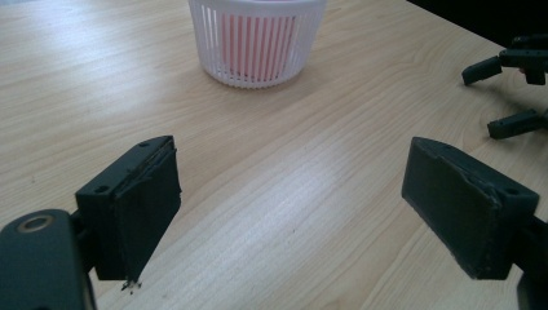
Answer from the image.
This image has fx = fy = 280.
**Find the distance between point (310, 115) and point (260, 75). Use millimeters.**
67

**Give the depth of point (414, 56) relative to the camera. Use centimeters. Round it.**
40

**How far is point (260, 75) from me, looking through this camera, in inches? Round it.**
11

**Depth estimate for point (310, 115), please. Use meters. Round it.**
0.29

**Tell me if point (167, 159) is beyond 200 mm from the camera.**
No.

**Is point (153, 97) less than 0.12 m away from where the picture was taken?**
No.

